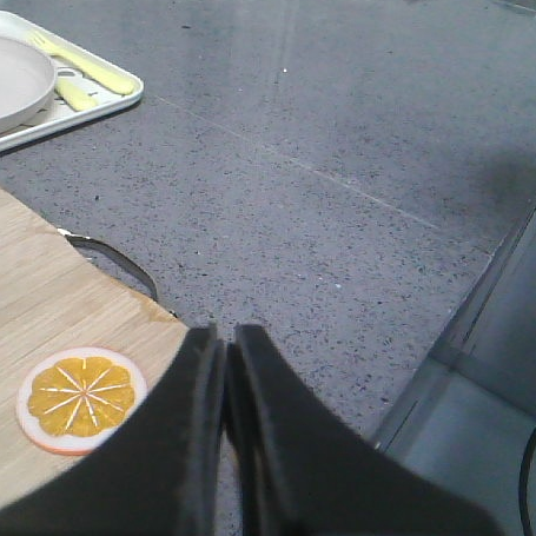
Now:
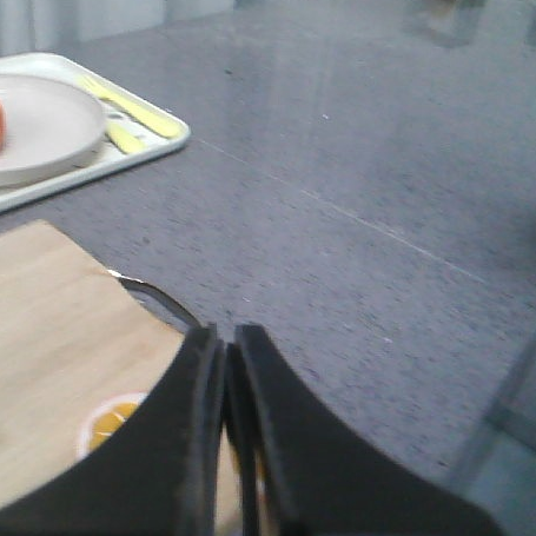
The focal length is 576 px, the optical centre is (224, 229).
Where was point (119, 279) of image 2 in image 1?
[67, 237]
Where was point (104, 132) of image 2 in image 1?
[54, 89]
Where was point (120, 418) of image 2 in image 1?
[64, 375]
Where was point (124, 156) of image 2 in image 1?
[75, 113]
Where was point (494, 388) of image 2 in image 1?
[441, 328]
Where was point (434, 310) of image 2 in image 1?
[385, 257]
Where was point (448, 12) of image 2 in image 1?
out of view
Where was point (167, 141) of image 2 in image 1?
[121, 98]
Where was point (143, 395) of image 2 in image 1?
[88, 347]
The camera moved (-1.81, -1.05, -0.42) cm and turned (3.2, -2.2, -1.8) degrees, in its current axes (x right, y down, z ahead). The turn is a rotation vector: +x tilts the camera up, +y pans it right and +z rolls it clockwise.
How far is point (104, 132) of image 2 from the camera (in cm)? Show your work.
In image 1: (54, 89)
Lens distortion: small
Corrected for the turn = (54, 89) rotated by (-3.2, 2.2, 1.8) degrees = (84, 119)
Parallax in x = 84 - 104 = -20 px
Pixels from centre = 84 - 224 = -140 px
Depth = (focal length × move right - pixels from centre × move ahead) / parallax = (576 × (-1.81) - (-140) × (-0.42)) / (-20) = (-1042.56 - 58.8) / (-20) = -1101.36 / (-20) = 55.1 cm
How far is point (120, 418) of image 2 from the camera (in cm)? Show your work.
In image 1: (64, 375)
Lens distortion: small
Corrected for the turn = (64, 375) rotated by (-3.2, 2.2, 1.8) degrees = (80, 403)
Parallax in x = 80 - 120 = -40 px
Pixels from centre = 80 - 224 = -144 px
Depth = (focal length × move right - pixels from centre × move ahead) / parallax = (576 × (-1.81) - (-144) × (-0.42)) / (-40) = (-1042.56 - 60.48) / (-40) = -1103.04 / (-40) = 27.6 cm
